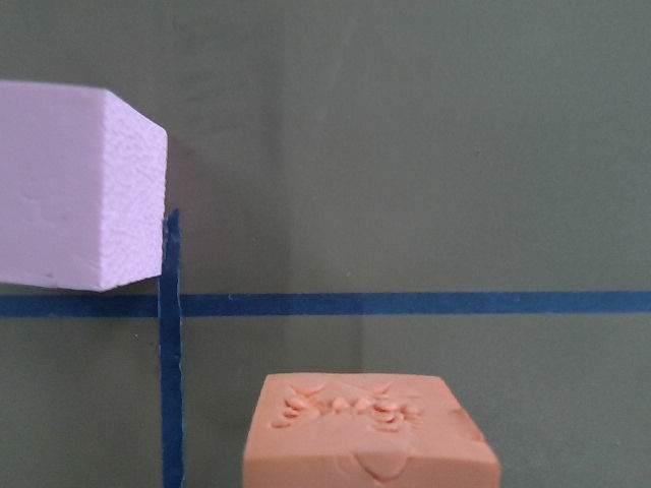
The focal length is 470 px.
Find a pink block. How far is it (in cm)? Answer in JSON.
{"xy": [82, 158], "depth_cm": 14.1}
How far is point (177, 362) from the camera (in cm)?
20.4
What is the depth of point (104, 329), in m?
0.202
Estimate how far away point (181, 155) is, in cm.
20.1
